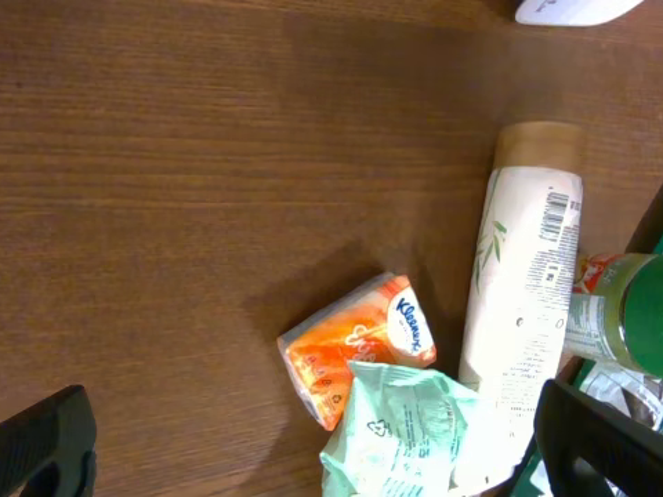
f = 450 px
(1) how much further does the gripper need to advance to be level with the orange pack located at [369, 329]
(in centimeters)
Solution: I'd say 11.5 centimeters.
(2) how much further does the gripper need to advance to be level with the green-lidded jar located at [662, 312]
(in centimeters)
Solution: I'd say 11.2 centimeters.
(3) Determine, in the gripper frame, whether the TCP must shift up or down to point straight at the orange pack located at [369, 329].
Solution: You'd move down.
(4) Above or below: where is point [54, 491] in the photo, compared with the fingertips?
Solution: Point [54, 491] appears below the fingertips in the photo.
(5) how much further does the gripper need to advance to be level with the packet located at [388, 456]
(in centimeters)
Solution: I'd say 7.7 centimeters.
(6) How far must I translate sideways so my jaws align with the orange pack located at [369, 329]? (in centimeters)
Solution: 2.7 centimeters right, approximately.
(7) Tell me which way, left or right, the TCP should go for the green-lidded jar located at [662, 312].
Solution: Going by the photo, right.
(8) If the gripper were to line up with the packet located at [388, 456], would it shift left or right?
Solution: From what I can see, right.
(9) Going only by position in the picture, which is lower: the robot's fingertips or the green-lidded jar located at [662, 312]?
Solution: The robot's fingertips are lower in the picture.
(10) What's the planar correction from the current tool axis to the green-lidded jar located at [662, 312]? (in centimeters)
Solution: You'd move 17.0 centimeters right and 5.1 centimeters down.
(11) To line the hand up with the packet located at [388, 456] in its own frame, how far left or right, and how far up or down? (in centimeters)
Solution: Go 3.4 centimeters right and 10.9 centimeters down.
